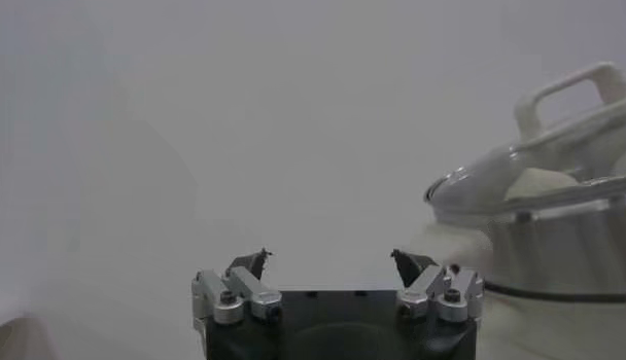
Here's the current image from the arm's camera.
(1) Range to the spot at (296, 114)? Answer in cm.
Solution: 56.8 cm
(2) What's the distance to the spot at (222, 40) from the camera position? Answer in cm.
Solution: 54.7 cm
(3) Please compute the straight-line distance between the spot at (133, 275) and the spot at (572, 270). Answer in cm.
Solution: 55.9 cm
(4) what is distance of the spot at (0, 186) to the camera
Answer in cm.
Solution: 50.3 cm
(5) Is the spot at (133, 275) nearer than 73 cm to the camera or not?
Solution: yes
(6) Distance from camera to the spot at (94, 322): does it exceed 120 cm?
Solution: no
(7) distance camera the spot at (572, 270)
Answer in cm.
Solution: 20.8 cm
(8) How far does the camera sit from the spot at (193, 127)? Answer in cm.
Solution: 54.3 cm
